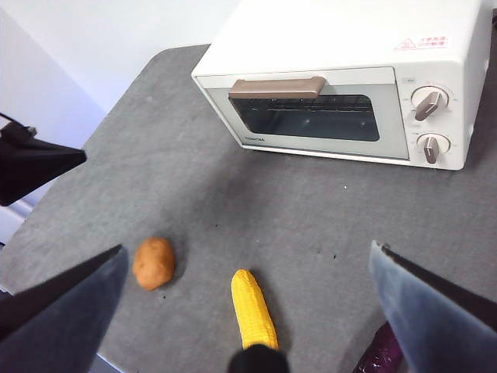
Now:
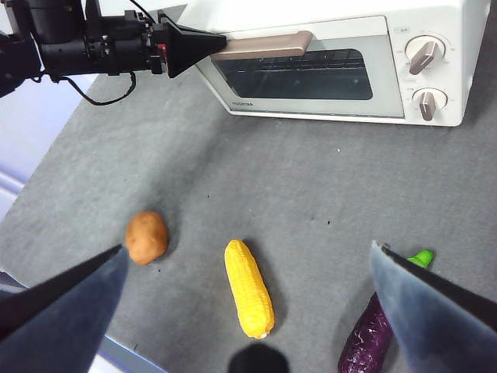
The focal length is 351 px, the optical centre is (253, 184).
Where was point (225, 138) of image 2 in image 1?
[235, 170]
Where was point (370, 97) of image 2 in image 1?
[377, 139]
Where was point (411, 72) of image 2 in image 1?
[416, 118]
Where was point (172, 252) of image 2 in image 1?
[178, 279]
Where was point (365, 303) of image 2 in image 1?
[370, 338]
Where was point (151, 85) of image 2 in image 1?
[167, 117]
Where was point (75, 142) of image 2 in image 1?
[88, 167]
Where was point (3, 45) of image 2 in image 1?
moved
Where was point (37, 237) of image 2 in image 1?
[44, 258]
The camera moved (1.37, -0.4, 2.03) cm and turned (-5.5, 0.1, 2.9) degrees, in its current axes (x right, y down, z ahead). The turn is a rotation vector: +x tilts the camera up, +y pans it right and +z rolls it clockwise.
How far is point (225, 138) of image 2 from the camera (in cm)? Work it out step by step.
Same point in image 1: (235, 170)
Lens distortion: small
Corrected for the turn = (235, 170) rotated by (5.5, -0.1, -2.9) degrees = (233, 137)
Shift in x = 233 - 225 = 8 px, too small to triangulate
Estimated depth ≈ 63.8 cm
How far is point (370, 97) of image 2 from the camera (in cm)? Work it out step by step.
Same point in image 1: (377, 139)
Lens distortion: small
Corrected for the turn = (377, 139) rotated by (5.5, -0.1, -2.9) degrees = (375, 98)
Shift in x = 375 - 370 = 5 px, too small to triangulate
Estimated depth ≈ 44.8 cm
